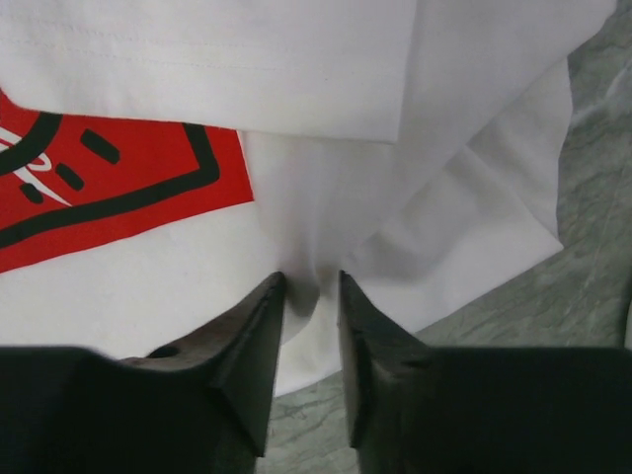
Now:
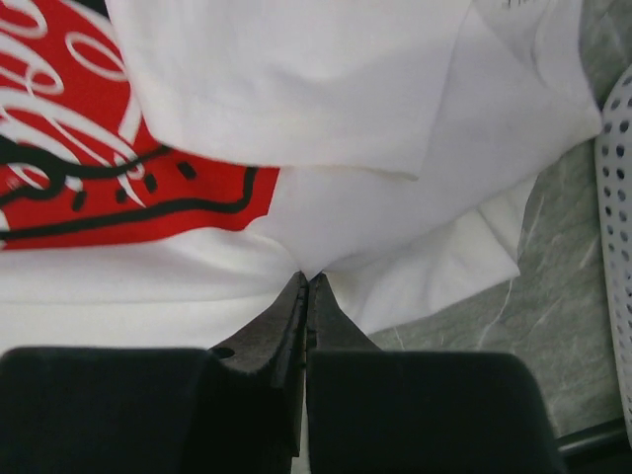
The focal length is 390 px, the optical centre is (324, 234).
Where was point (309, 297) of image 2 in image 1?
on the gripper
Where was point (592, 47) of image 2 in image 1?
out of view
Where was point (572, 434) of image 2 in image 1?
out of view
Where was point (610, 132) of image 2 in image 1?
out of view
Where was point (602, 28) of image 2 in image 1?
out of view
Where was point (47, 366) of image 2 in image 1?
on the gripper
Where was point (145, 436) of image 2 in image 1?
on the gripper
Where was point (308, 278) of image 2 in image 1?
on the gripper
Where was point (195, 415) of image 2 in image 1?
on the gripper
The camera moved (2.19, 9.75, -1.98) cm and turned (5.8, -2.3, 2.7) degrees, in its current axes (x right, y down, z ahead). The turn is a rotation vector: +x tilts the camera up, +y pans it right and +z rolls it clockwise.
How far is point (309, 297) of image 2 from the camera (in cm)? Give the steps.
Same point in image 1: it moves with the camera, so can't triangulate
Estimated depth ≈ 11.6 cm
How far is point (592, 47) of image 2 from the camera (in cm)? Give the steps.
Same point in image 1: out of view, so can't triangulate
Estimated depth ≈ 19.9 cm
